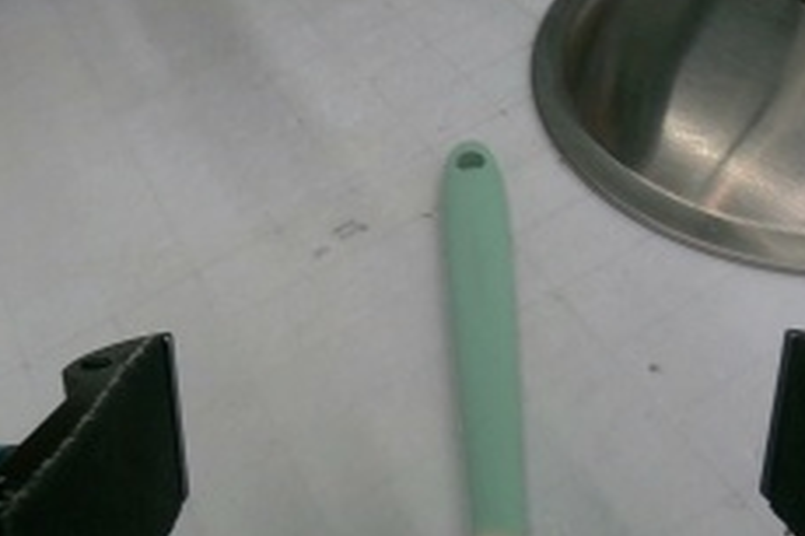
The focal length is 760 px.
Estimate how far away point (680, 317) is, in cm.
16.8
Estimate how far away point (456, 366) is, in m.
0.168
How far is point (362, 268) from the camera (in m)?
0.191
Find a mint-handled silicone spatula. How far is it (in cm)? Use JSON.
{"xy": [484, 436], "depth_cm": 15.6}
